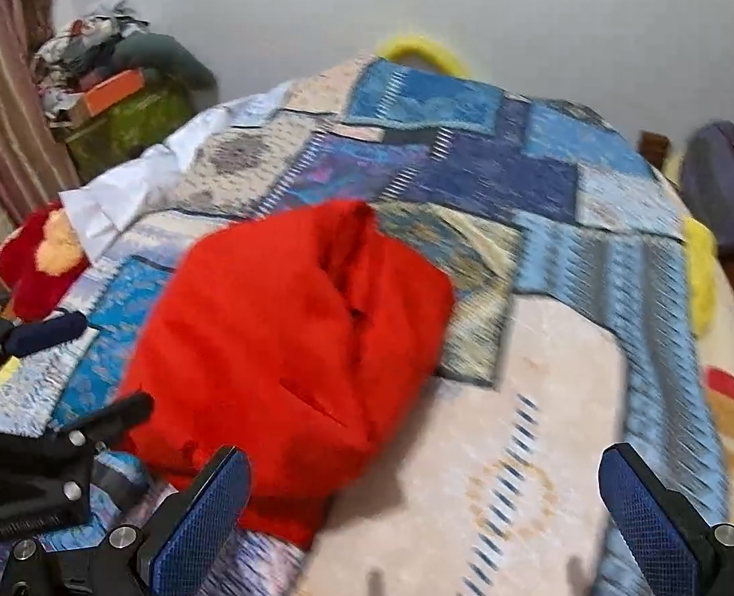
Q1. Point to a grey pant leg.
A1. Not in this picture.

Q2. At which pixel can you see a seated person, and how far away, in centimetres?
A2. No seated person in view.

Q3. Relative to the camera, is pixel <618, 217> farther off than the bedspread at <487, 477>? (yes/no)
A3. Yes.

